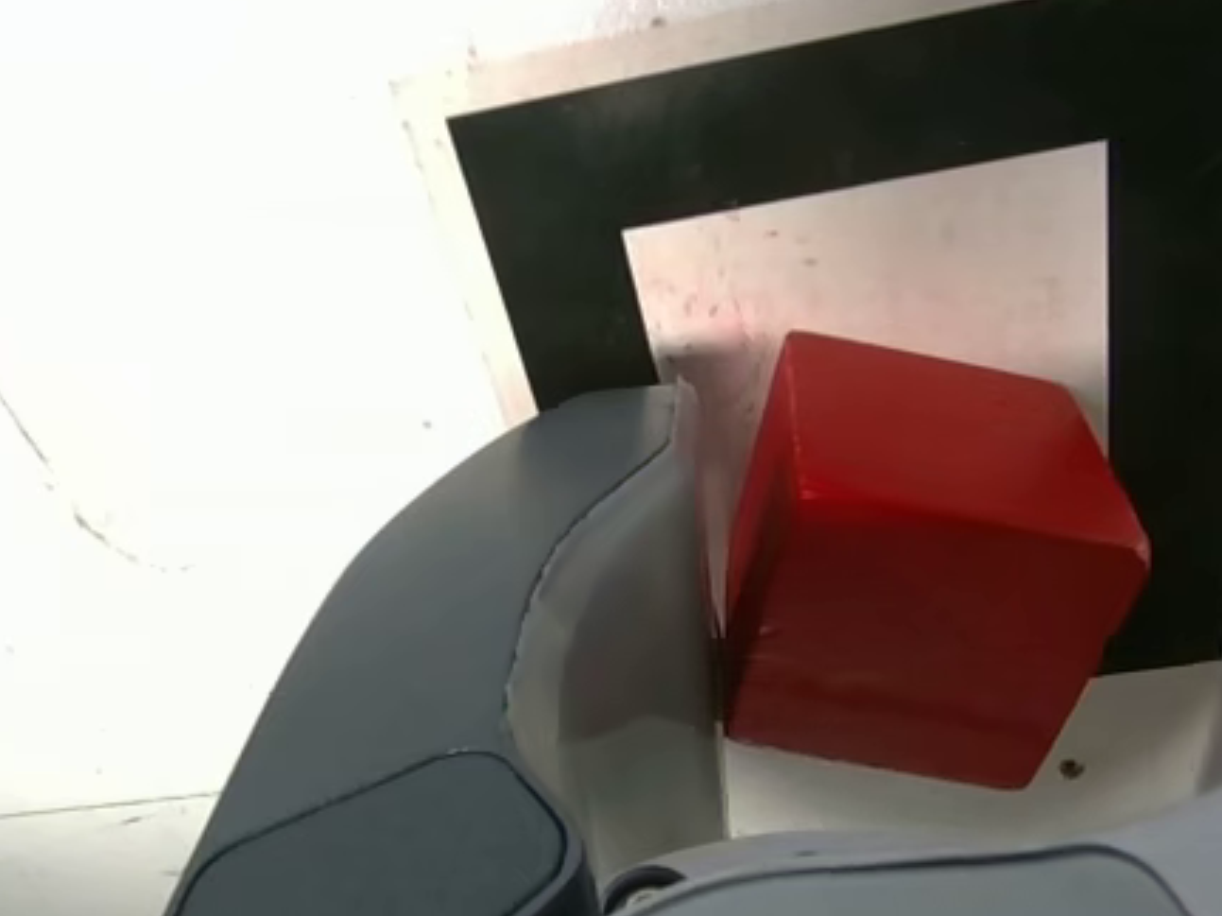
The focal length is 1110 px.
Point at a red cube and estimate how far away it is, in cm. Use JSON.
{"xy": [937, 562], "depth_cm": 12.1}
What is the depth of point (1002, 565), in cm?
12.1
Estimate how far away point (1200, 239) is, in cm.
14.1
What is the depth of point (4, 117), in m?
0.140
